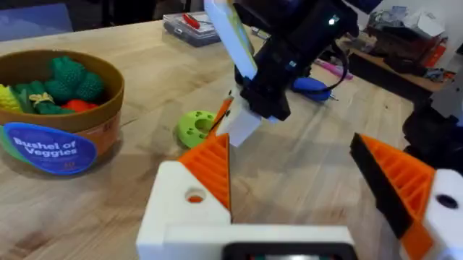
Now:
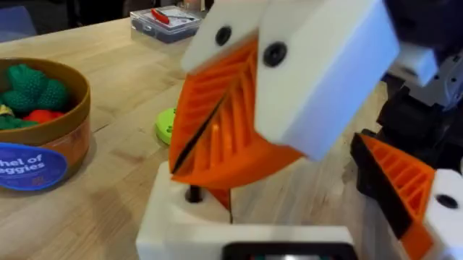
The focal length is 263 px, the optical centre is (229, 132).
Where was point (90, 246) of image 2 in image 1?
[111, 233]
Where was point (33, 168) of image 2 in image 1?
[67, 153]
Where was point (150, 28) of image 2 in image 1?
[180, 31]
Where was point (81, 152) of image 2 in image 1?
[110, 142]
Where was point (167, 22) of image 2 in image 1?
[197, 27]
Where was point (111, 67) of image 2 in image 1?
[142, 66]
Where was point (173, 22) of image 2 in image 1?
[203, 27]
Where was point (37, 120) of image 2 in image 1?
[74, 109]
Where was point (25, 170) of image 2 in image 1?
[59, 155]
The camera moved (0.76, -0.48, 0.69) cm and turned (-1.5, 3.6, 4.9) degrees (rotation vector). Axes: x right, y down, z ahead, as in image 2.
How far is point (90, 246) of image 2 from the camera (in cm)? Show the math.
In image 1: (111, 233)
Lens distortion: small
With the camera's turn undone = (111, 233) rotated by (1.5, -3.6, -4.9) degrees = (101, 239)
Disparity in x = 101 - 90 = 11 px
Pixels from centre = 101 - 229 = -128 px
Depth = (focal length * move right - pixels from centre * move ahead) / disparity = (263 * 0.76 - (-128) * 0.69) / 11 = (199.88 - (-88.32)) / 11 = 288.2 / 11 = 26.2 cm
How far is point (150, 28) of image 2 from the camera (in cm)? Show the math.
In image 1: (180, 31)
Lens distortion: small
With the camera's turn undone = (180, 31) rotated by (1.5, -3.6, -4.9) degrees = (153, 27)
Disparity in x = 153 - 150 = 3 px, too small to triangulate
Depth by eye ~ 70.1 cm
